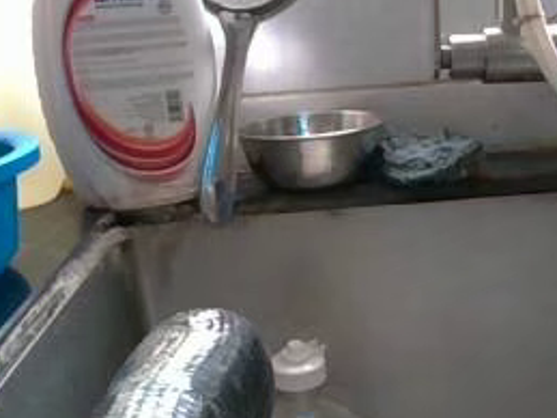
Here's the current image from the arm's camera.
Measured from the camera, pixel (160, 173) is 49.3 cm away.
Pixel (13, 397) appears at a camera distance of 32.0 cm.
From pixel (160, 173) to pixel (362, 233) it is 11.9 cm.
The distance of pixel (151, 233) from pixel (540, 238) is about 22.8 cm.
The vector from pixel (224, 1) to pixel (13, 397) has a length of 27.7 cm.
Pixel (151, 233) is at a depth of 50.6 cm.
